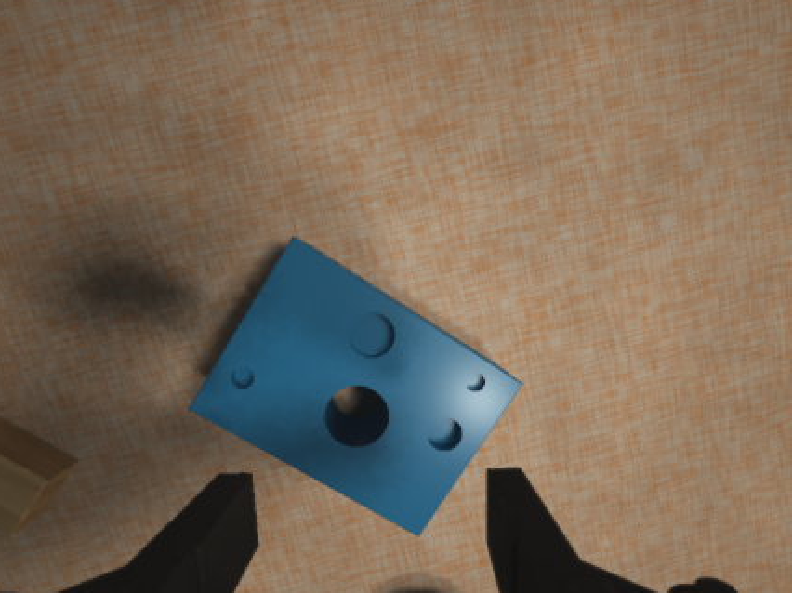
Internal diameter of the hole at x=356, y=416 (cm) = 2 cm
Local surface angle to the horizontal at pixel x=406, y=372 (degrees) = 0 degrees
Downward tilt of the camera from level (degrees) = 85 degrees
